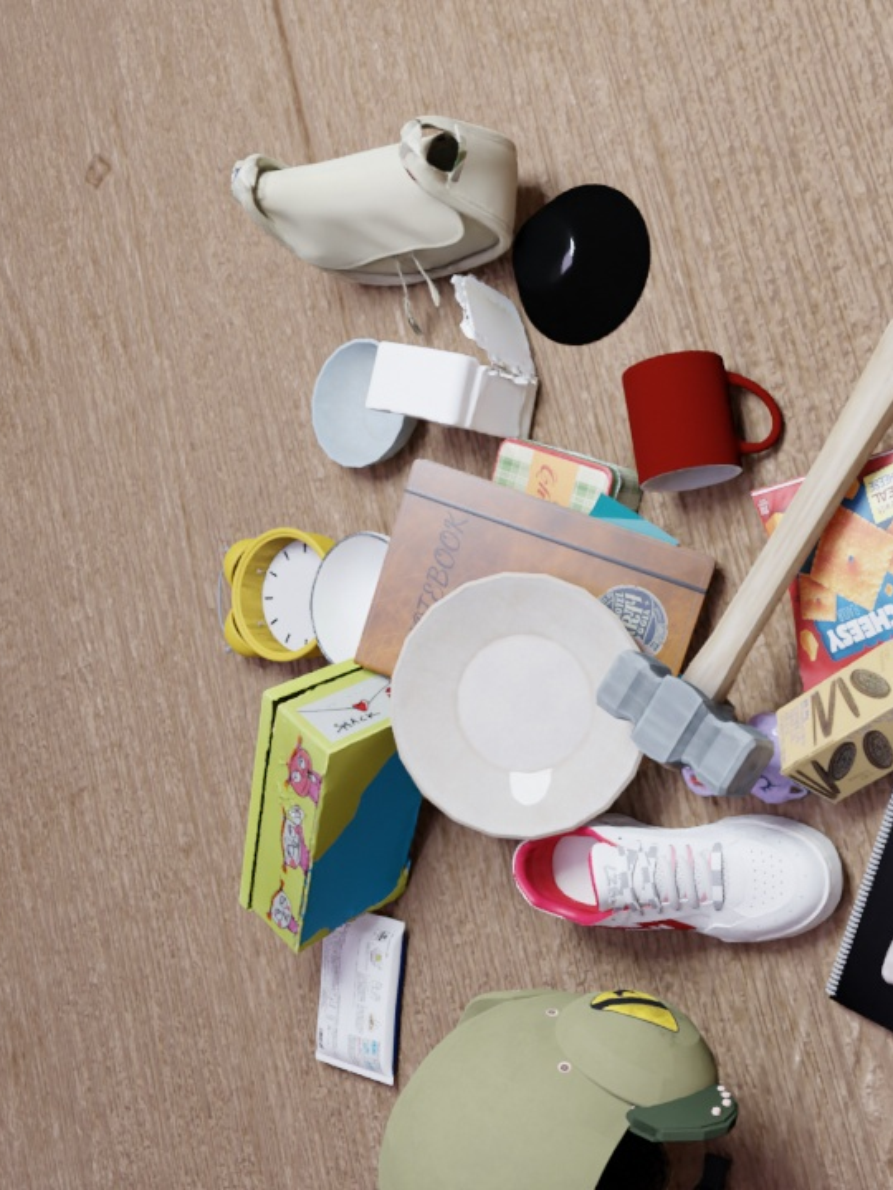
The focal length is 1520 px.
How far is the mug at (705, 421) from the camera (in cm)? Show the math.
Endpoints: (628, 420), (784, 420)
True size ≈ 10.9 cm
Size in the image = 784 − 628 = 156 px
Depth = focal length × true size ÷ size in the image = 1520 × 10.9 ÷ 156 = 106.2 cm
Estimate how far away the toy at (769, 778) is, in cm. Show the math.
Endpoints: (686, 786), (780, 746)
True size ≈ 7.1 cm
Size in the image = √((780 − 686)² + (786 − 746)²) = 102 px
Depth = focal length × true size ÷ size in the image = 1520 × 7.1 ÷ 102 = 105.8 cm
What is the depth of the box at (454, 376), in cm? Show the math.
Endpoints: (368, 382), (538, 382)
True size ≈ 13.0 cm
Size in the image = 538 − 368 = 170 px
Depth = focal length × true size ÷ size in the image = 1520 × 13.0 ÷ 170 = 116.2 cm
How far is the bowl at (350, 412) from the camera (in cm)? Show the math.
Endpoints: (335, 349), (389, 459)
True size ≈ 10.2 cm
Size in the image = √((389 − 335)² + (459 − 349)²) = 123 px
Depth = focal length × true size ÷ size in the image = 1520 × 10.2 ÷ 123 = 126.0 cm
